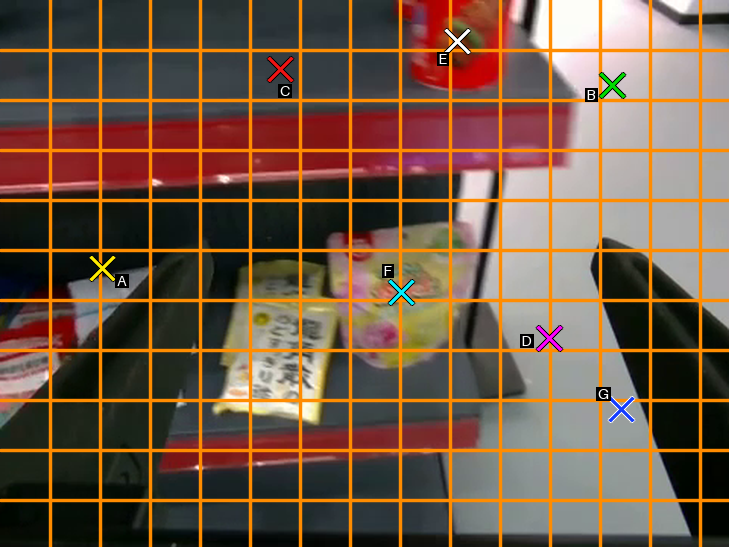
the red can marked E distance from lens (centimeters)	31.8
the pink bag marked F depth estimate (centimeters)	62.3
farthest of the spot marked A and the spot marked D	spot marked D
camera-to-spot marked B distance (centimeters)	239.5
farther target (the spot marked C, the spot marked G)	spot marked G
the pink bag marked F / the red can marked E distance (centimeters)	35.0
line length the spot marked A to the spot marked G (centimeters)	119.2
